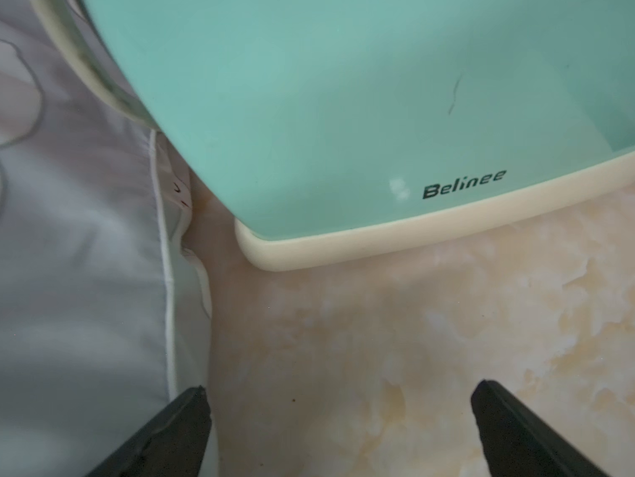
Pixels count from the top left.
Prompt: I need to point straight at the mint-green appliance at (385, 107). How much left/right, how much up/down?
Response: right 13 mm; up 84 mm

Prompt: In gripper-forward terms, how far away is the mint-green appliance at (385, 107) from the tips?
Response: 45 mm

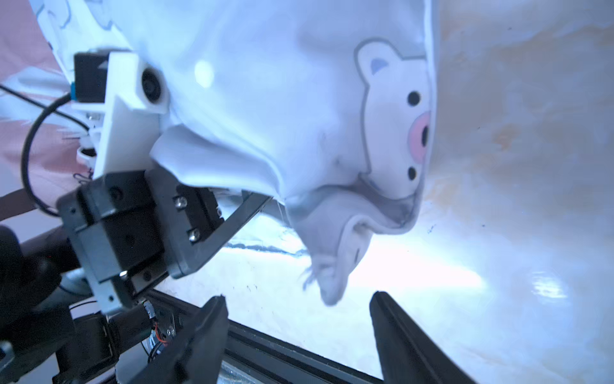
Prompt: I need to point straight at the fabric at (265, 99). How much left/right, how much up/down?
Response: left 19 mm; up 77 mm

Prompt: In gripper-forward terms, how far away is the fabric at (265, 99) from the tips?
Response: 51 mm

